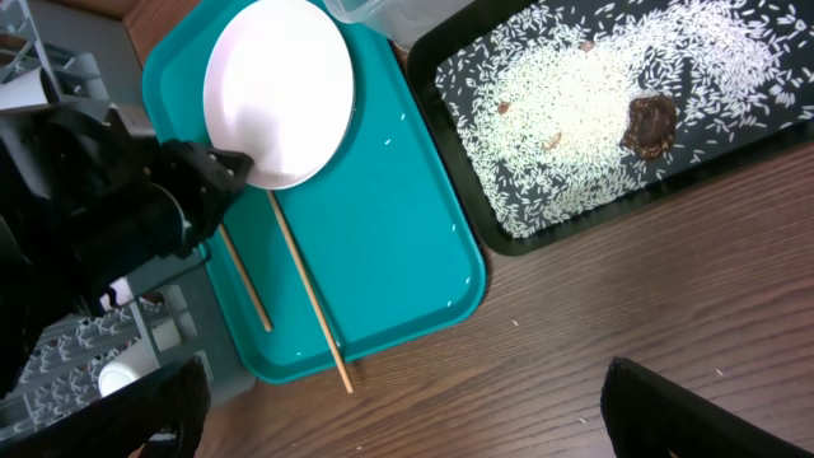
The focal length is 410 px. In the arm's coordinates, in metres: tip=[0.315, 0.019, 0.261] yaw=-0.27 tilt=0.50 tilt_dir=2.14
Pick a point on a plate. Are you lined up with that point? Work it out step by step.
Plate: pixel (277, 82)
Where the gripper would land: (528, 239)
Offset right in the image ~ -0.251 m
Offset up in the image ~ 0.150 m
Image right, in the arm's axes = (cos(yaw), sin(yaw)) = (cos(-0.27), sin(-0.27)) = (0.964, -0.267)
Image up, in the arm's axes = (-sin(yaw), cos(yaw)) = (0.267, 0.964)
Move = offset right * image right + offset up * image up = -0.251 * (0.964, -0.267) + 0.150 * (0.267, 0.964) = (-0.202, 0.212) m
Goal = tip + move = (0.315, 0.019) + (-0.202, 0.212) = (0.113, 0.231) m
Length of the move = sqrt((-0.202)**2 + 0.212**2) = 0.293 m
Lined up (within 0.02 m)? 0.293 >= 0.02, so no
